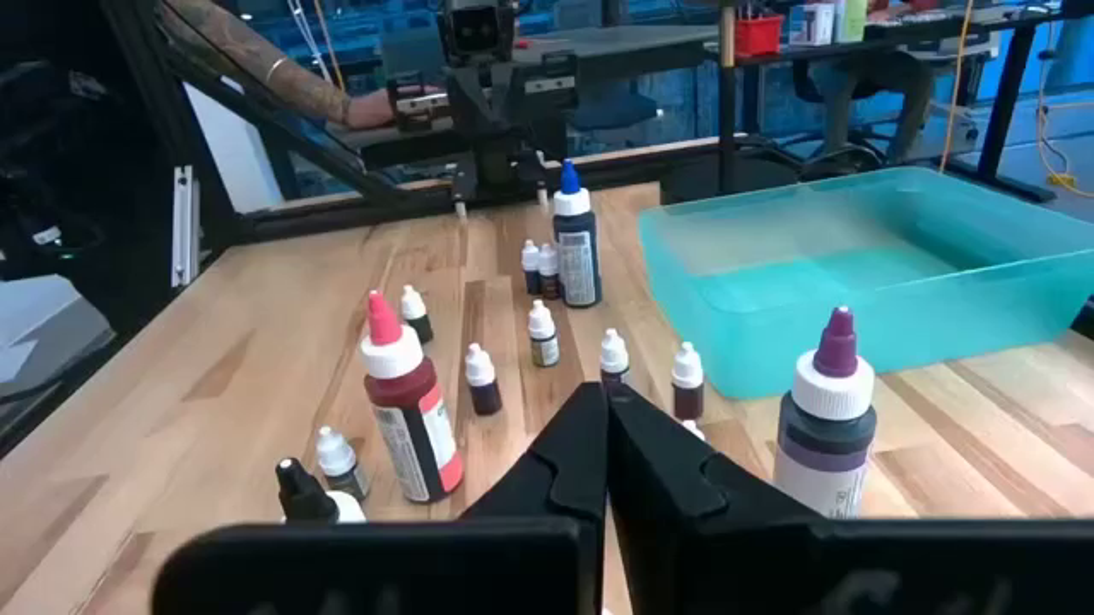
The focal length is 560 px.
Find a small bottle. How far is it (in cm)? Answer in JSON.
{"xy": [476, 361], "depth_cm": 34.7}
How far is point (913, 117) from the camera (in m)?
2.917
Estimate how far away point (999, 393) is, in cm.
32.1
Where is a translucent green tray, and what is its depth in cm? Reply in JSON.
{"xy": [947, 238], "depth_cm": 44.9}
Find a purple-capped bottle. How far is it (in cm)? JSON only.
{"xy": [826, 410], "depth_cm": 20.3}
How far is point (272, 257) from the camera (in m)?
0.671
